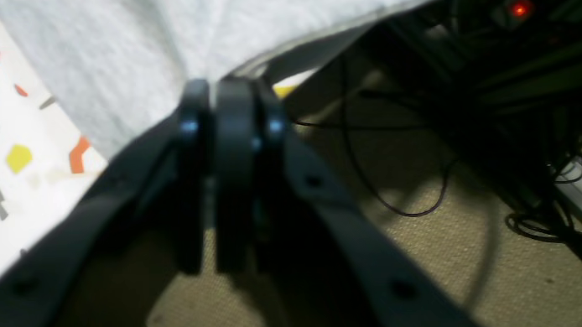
The scene depth at the spot at (31, 160) is 167 mm.
Along the camera's viewing axis, the spot at (459, 324) is 61 mm out.
The estimated depth of the spot at (190, 150) from the camera is 92 mm.
Between the spot at (70, 298) and the spot at (90, 174), the more distant from the lens is the spot at (90, 174).
The direct distance between the spot at (31, 160) and the spot at (48, 134) works out to 13 mm.
